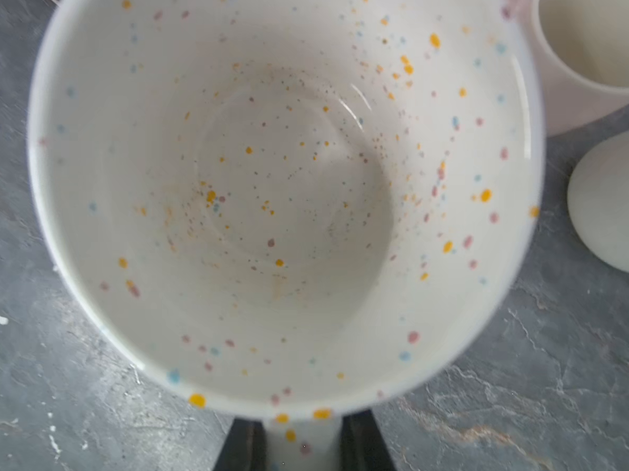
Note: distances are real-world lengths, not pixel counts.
Operator: Based on this photo, what's the distance between the spot at (607, 456) and the spot at (606, 298)? Round it.
Robot: It's about 10 cm.
Operator: how far apart the spot at (473, 28) and the spot at (512, 349)
Round it.
Robot: Somewhere around 26 cm.
Operator: The spot at (429, 112) and the spot at (77, 85): which is further from the camera?
Robot: The spot at (429, 112) lies farther out.
